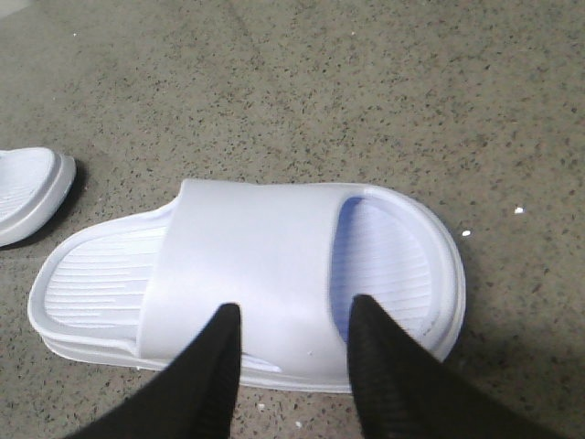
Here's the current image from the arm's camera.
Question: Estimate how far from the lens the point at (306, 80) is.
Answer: About 12.1 inches.

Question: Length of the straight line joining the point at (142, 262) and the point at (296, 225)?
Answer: About 4.0 inches.

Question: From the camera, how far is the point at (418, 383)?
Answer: About 2.9 inches.

